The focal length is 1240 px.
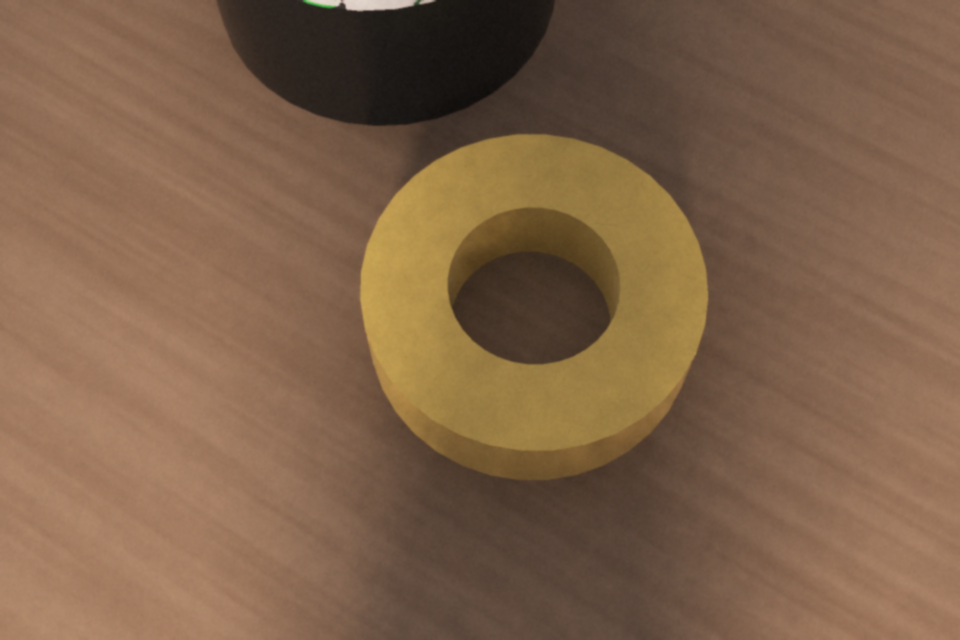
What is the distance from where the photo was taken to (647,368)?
0.223 meters

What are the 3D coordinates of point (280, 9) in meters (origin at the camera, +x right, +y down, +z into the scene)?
(-0.038, -0.059, 0.234)

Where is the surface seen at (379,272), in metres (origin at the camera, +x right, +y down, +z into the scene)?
(-0.019, -0.009, 0.230)

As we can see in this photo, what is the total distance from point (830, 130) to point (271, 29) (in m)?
0.118

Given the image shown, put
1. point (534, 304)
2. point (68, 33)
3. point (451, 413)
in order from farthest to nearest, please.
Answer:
point (68, 33) → point (534, 304) → point (451, 413)

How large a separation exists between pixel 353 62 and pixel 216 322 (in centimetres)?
5.8

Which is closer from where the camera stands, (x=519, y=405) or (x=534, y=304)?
(x=519, y=405)

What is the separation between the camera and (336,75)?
249 millimetres

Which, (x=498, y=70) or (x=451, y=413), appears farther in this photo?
(x=498, y=70)

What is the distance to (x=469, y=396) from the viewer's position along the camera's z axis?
0.221 metres

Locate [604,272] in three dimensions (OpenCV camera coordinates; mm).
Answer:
(24, -9, 242)

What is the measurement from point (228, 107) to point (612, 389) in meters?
0.107

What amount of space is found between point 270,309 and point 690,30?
0.111 meters

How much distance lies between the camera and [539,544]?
0.229 metres

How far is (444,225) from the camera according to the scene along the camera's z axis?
0.768 feet

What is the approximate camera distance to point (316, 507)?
232 millimetres

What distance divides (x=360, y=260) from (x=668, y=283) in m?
0.064

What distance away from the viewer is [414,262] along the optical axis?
0.758ft

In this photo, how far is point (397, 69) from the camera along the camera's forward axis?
24.6cm

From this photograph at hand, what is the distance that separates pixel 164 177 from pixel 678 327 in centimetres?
11.2

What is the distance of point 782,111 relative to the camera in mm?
266

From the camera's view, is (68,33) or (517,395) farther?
(68,33)

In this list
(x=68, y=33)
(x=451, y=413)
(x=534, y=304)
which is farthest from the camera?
(x=68, y=33)
